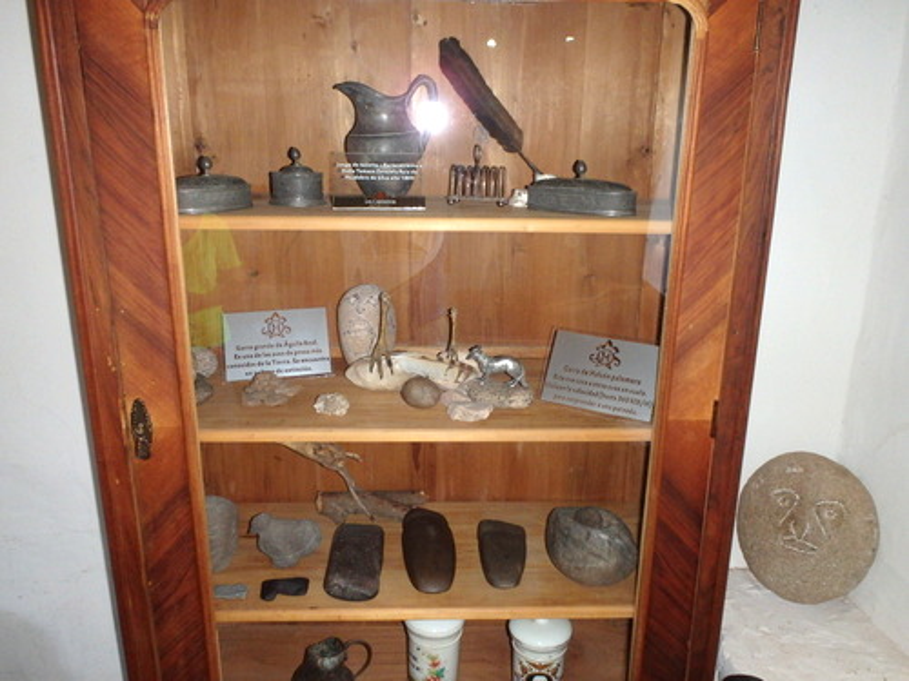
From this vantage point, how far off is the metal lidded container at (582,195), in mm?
1770mm
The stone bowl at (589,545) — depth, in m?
1.879m
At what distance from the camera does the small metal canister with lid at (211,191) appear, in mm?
1683mm
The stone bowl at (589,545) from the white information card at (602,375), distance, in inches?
12.6in
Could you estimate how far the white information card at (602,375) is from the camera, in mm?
1830mm
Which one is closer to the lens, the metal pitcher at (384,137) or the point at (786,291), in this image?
the metal pitcher at (384,137)
